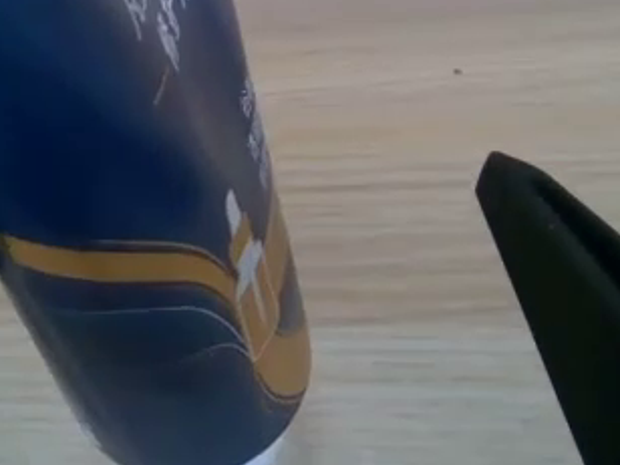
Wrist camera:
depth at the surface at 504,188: 12 cm
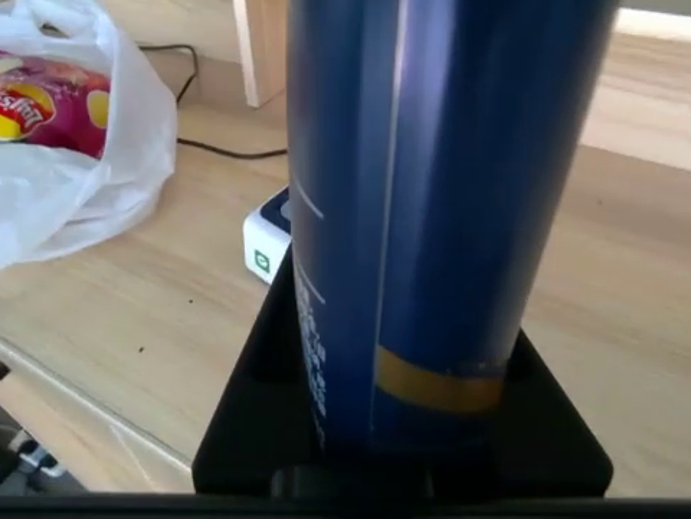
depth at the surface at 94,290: 40 cm
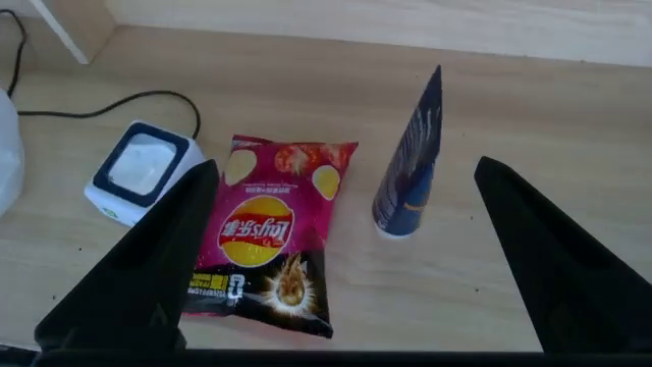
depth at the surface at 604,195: 43 cm
